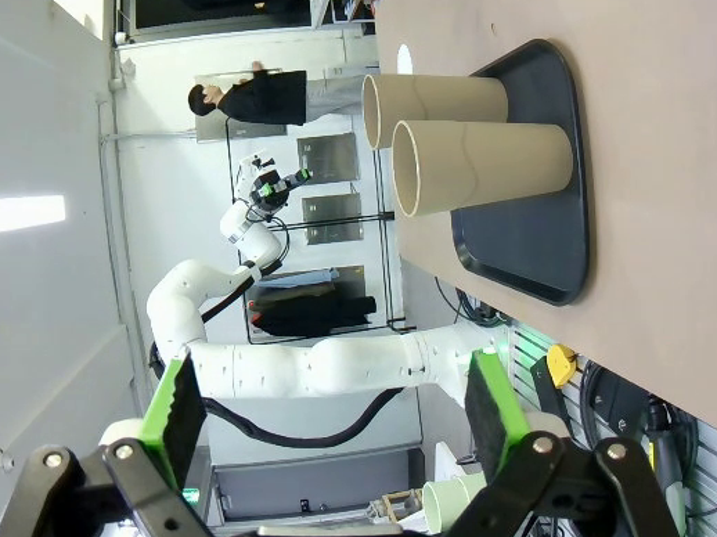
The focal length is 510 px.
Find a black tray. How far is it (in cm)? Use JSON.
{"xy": [528, 245], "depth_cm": 53.5}
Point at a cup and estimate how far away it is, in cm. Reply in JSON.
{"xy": [392, 97], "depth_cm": 52.3}
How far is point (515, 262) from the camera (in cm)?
57.1
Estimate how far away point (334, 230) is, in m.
4.385
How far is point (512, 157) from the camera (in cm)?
41.7
